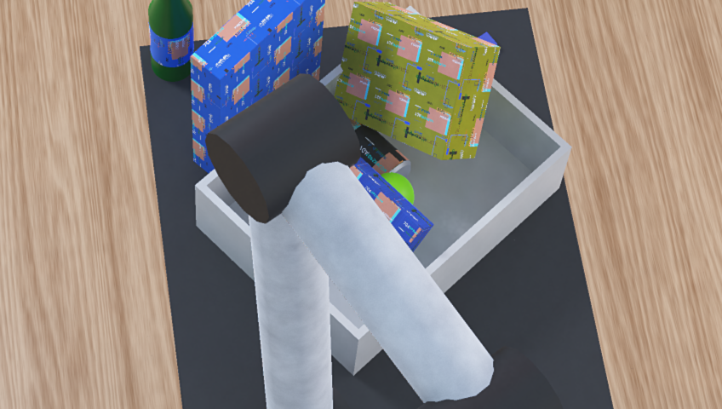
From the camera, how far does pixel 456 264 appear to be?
2785 millimetres

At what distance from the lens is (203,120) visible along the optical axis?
277.5cm

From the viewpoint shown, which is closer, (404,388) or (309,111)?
(309,111)

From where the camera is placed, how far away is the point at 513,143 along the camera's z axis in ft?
9.552

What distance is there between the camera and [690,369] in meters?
3.753

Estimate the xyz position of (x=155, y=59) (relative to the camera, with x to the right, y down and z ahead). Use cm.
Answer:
(-28.3, -20.0, 292.5)

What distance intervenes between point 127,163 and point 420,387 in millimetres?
1898

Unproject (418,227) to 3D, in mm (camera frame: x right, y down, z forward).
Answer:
(73, 29, 2710)

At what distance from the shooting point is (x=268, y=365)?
2421 millimetres

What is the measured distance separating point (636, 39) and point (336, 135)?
6.898 feet

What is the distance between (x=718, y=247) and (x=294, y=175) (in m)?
1.975

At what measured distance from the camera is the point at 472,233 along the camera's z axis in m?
2.748

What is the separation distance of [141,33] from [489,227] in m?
1.394

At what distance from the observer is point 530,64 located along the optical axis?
3.007 metres

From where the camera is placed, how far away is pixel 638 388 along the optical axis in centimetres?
373.1

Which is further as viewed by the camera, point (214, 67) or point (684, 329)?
point (684, 329)

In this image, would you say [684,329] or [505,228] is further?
[684,329]
